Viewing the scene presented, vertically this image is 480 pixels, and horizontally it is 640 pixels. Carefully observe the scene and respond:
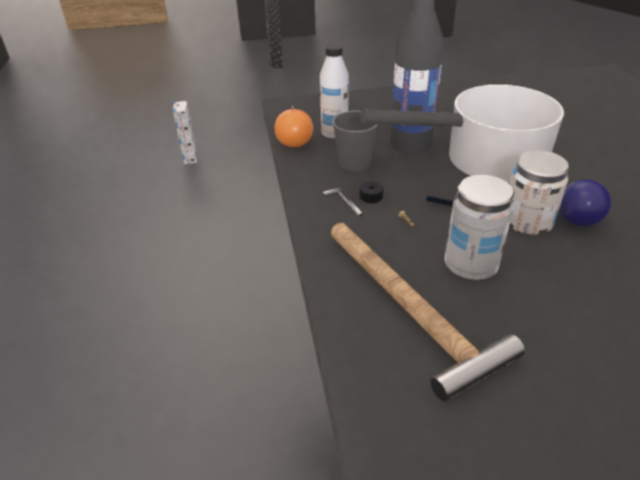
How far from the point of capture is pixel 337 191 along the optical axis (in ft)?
2.830

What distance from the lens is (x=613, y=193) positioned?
2.772 feet

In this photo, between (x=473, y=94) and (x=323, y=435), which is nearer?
(x=473, y=94)

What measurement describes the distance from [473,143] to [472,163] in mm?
36

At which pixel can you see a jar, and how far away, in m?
[537,191], 0.720 m

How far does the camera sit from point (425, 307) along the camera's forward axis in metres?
0.632

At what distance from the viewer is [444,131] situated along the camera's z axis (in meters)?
1.015

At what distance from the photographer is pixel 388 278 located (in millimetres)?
674

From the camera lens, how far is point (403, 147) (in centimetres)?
95.4

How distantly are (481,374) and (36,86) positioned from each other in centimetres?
298.2

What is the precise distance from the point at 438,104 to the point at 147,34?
9.496ft

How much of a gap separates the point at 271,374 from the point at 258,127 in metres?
1.357

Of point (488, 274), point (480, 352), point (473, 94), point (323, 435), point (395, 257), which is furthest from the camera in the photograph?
point (323, 435)

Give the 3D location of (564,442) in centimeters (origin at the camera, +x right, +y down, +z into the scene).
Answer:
(23.8, 19.7, 52.4)

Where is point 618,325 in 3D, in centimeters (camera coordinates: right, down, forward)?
(35.3, 10.1, 63.6)

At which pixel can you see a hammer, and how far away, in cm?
(434, 324), 61.4 cm

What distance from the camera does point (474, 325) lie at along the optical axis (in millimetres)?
642

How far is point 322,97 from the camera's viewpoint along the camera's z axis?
96.7 centimetres

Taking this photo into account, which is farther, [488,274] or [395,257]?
[395,257]
